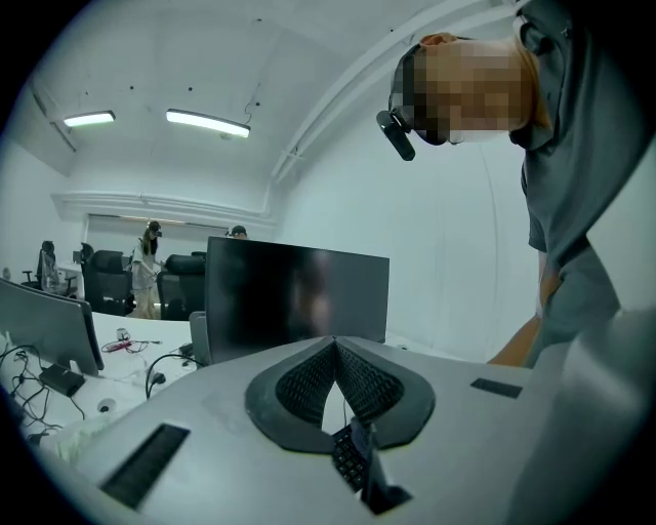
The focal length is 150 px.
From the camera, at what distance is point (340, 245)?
1527 millimetres

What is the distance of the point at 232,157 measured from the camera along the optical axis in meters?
2.274

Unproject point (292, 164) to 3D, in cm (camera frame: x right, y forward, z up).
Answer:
(-61.1, 223.2, 157.2)

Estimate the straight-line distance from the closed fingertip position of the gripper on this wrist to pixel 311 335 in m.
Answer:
0.342

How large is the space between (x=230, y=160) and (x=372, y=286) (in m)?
3.285

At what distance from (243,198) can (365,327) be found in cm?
298.3

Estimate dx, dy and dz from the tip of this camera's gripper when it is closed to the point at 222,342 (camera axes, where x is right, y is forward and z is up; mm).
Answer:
(-246, 169, -127)

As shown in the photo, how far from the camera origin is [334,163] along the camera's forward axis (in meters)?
1.736

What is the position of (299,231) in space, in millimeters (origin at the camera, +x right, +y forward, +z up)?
(-462, 2286, 459)

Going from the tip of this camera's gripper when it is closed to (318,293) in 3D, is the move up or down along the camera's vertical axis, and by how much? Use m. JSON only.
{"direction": "down", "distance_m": 0.037}

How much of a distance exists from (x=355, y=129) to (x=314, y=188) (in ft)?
3.079

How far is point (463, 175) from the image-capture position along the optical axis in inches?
26.75

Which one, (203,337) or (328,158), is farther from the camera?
(328,158)

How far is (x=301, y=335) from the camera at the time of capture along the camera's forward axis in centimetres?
39.2

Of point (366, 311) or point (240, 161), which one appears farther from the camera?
point (240, 161)

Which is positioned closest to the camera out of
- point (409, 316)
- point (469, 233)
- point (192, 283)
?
point (469, 233)

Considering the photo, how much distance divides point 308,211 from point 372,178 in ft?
3.713

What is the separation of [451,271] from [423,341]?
0.455m

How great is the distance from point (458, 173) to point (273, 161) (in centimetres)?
300.7

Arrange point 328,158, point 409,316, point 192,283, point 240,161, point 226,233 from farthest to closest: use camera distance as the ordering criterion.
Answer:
point 226,233 → point 240,161 → point 328,158 → point 192,283 → point 409,316

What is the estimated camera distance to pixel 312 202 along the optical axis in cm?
207.2

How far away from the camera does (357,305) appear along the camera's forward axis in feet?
1.691

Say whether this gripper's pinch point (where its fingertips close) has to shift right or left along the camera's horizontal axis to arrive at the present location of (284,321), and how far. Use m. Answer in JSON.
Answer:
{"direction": "left", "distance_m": 0.123}

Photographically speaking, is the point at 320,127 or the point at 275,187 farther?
the point at 275,187

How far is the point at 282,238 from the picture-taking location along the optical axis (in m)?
2.852

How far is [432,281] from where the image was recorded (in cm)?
82.1

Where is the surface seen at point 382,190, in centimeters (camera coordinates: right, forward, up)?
(42.7, 116.4, 58.3)
